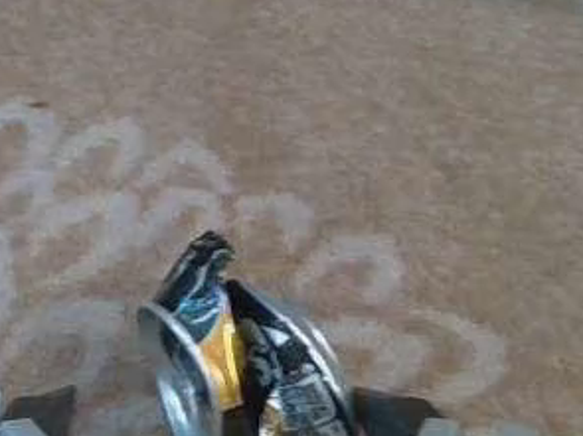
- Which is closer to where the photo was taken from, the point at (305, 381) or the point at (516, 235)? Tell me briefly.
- The nearer one is the point at (305, 381).
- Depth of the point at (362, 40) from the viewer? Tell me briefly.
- 48.5 cm from the camera.
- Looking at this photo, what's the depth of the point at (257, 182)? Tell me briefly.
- About 35.8 cm.
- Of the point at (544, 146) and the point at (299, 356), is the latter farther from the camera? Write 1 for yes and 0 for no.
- 0
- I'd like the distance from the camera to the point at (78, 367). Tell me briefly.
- Depth: 25.8 cm.
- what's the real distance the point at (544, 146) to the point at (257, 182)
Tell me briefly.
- Around 16.8 cm, point to point.
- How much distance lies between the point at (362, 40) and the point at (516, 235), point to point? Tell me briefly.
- roughly 17.5 cm
